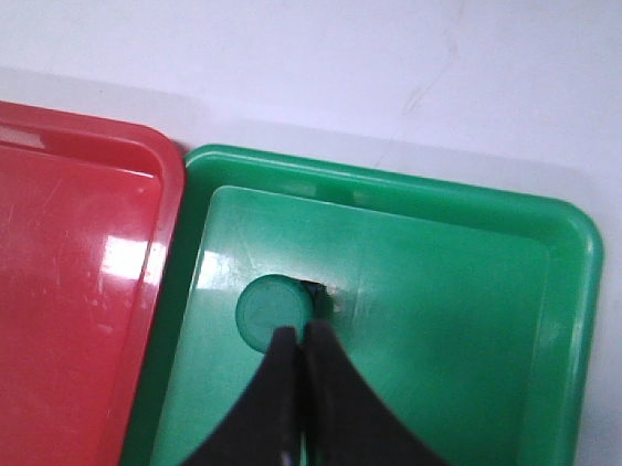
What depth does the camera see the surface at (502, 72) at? 34.1 centimetres.
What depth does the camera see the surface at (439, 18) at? 35.0 centimetres.
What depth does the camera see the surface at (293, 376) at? 9.1 centimetres.
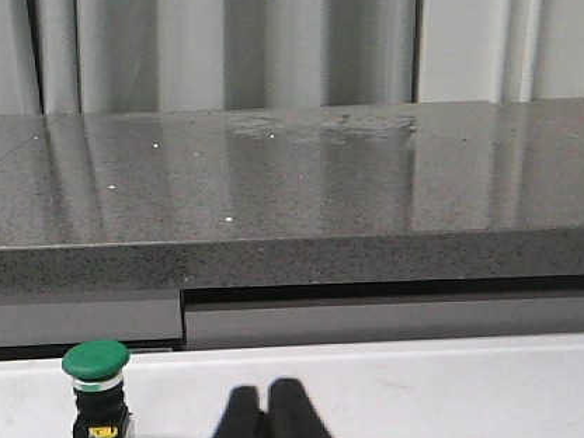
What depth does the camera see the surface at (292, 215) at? 58.2 centimetres.
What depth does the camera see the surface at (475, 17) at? 107.3 centimetres.
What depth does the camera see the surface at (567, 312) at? 58.0 centimetres.
